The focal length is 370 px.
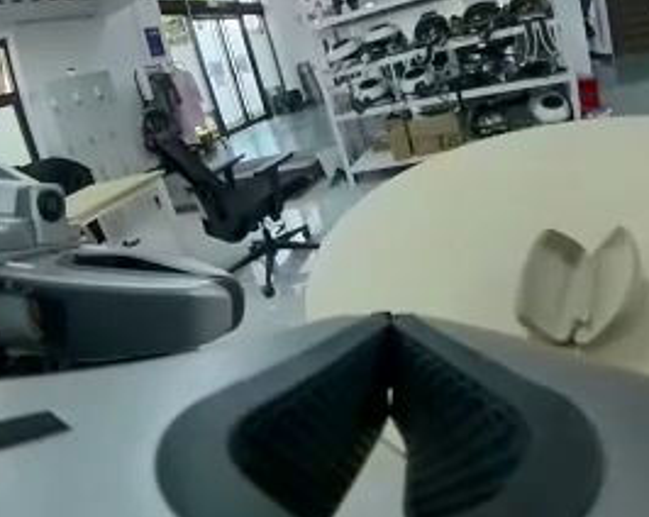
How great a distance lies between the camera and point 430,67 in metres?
2.504

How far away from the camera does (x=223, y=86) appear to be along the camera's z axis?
5426mm

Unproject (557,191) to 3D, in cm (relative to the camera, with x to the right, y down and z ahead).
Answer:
(43.9, -10.5, 60.5)

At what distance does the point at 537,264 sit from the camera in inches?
15.84

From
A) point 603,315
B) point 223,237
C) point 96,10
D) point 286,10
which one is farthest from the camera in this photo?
point 286,10

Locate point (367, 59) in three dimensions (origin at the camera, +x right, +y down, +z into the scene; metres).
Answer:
(0.293, -1.501, 2.512)

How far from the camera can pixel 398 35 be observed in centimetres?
249.4

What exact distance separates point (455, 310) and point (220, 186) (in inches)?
63.83

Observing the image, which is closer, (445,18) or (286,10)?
(445,18)

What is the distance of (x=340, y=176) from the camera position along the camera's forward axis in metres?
3.463

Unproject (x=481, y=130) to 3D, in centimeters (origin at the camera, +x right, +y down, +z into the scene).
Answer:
(122.5, -95.8, 256.5)

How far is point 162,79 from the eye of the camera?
462.5 centimetres

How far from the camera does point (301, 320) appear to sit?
6.125 feet

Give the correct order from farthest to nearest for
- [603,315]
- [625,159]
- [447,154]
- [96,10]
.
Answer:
[96,10] → [447,154] → [625,159] → [603,315]

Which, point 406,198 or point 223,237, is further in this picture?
point 223,237

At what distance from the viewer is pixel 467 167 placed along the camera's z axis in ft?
2.757

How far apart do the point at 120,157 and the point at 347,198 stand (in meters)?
3.010

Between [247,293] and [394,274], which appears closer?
[394,274]

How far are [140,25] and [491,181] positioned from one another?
575.2cm

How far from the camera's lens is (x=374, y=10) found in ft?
7.699

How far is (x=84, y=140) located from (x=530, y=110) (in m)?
4.535

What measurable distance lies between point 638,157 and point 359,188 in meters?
2.532

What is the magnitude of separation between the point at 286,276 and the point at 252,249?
44.8cm
